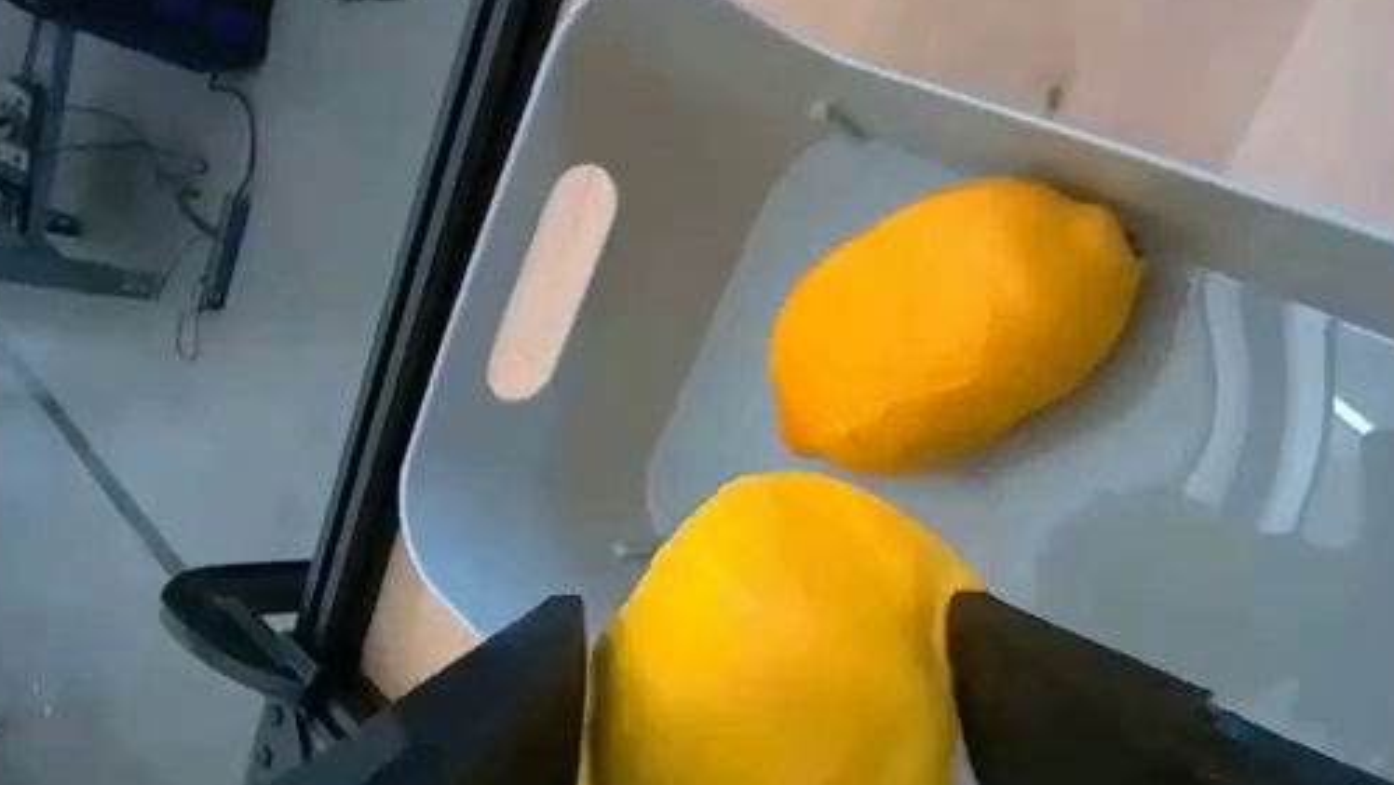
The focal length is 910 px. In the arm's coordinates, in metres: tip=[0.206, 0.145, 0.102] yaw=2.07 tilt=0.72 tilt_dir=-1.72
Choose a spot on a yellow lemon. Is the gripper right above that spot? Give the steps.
Yellow lemon: pixel (775, 713)
Spot straight below the gripper: (764, 649)
Gap right in the picture ≈ 0.010 m
Gap up in the picture ≈ -0.005 m
Picture right, in the arm's axes = (cos(yaw), sin(yaw)) = (cos(2.07), sin(2.07)) = (-0.479, 0.878)
Picture up, in the arm's axes = (-sin(yaw), cos(yaw)) = (-0.878, -0.479)
Move = gap right * picture right + gap up * picture up = 0.010 * (-0.479, 0.878) + (-0.005) * (-0.878, -0.479) = (0.000, 0.011) m
Goal = tip + move = (0.206, 0.145) + (0.000, 0.011) = (0.206, 0.156) m
Distance to move = sqrt(0.000^2 + 0.011^2) = 0.011 m
Lined up (within 0.02 m)? 0.011 < 0.02, so yes
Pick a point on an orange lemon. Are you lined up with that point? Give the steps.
Orange lemon: pixel (954, 314)
Spot straight below the gripper: (764, 649)
Gap right in the picture ≈ 0.001 m
Gap up in the picture ≈ 0.055 m
Picture right, in the arm's axes = (cos(yaw), sin(yaw)) = (cos(2.07), sin(2.07)) = (-0.479, 0.878)
Picture up, in the arm's axes = (-sin(yaw), cos(yaw)) = (-0.878, -0.479)
Move = gap right * picture right + gap up * picture up = 0.001 * (-0.479, 0.878) + 0.055 * (-0.878, -0.479) = (-0.049, -0.025) m
Goal = tip + move = (0.206, 0.145) + (-0.049, -0.025) = (0.157, 0.120) m
Distance to move = sqrt((-0.049)^2 + (-0.025)^2) = 0.055 m
Lined up (within 0.02 m)? 0.055 >= 0.02, so no
